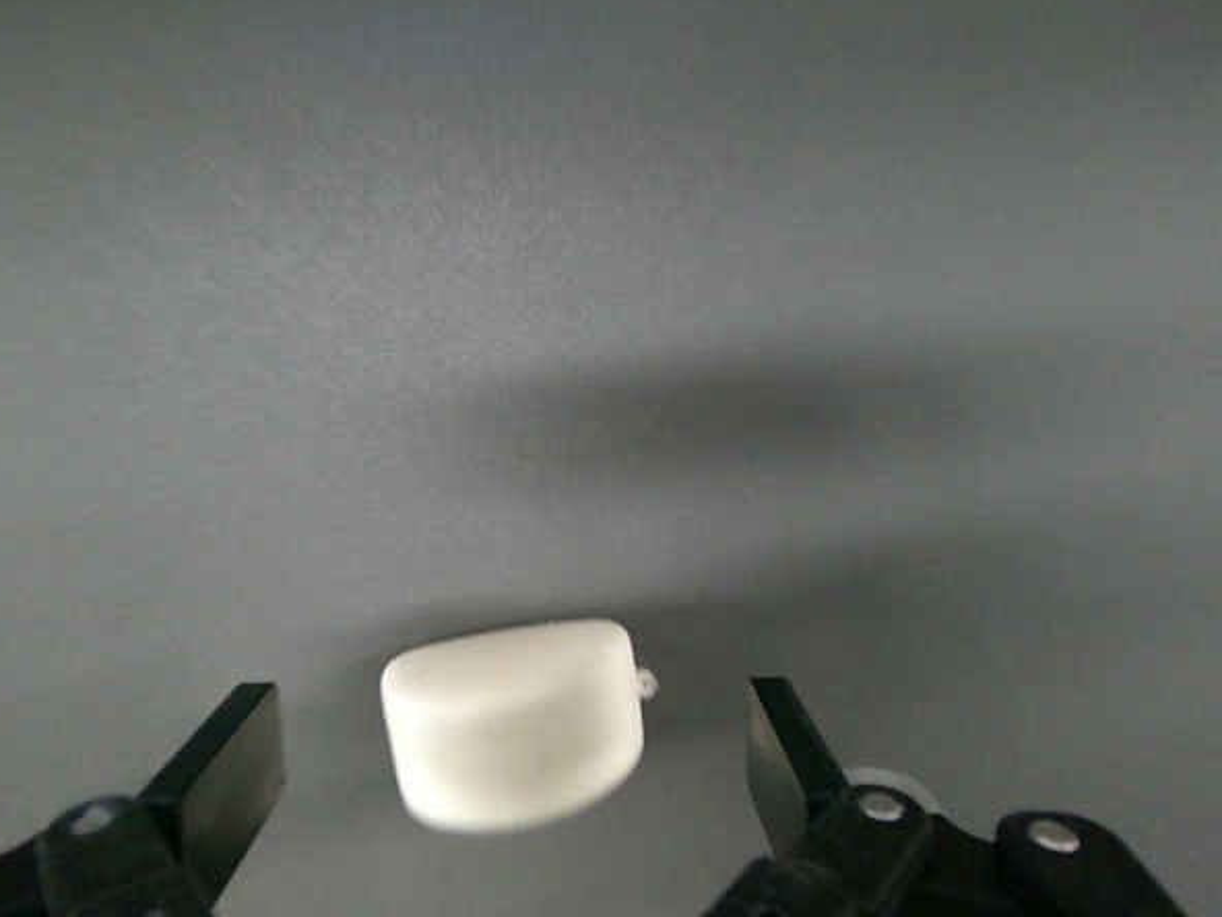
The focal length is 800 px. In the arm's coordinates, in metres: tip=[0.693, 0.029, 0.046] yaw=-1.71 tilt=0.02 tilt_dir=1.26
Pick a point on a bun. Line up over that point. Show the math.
Bun: pixel (512, 725)
Spot straight below the gripper: (525, 694)
Gap right in the picture: about -0.003 m
Gap up in the picture: about -0.006 m
Picture right, in the arm's axes = (cos(yaw), sin(yaw)) = (cos(-1.71), sin(-1.71)) = (-0.139, -0.990)
Picture up, in the arm's axes = (-sin(yaw), cos(yaw)) = (0.990, -0.139)
Move = gap right * picture right + gap up * picture up = -0.003 * (-0.139, -0.990) + (-0.006) * (0.990, -0.139) = (-0.006, 0.004) m
Goal = tip + move = (0.693, 0.029) + (-0.006, 0.004) = (0.687, 0.033) m
Distance to move = sqrt((-0.006)^2 + 0.004^2) = 0.007 m
Lined up already (within 0.02 m)? 0.007 < 0.02, so yes
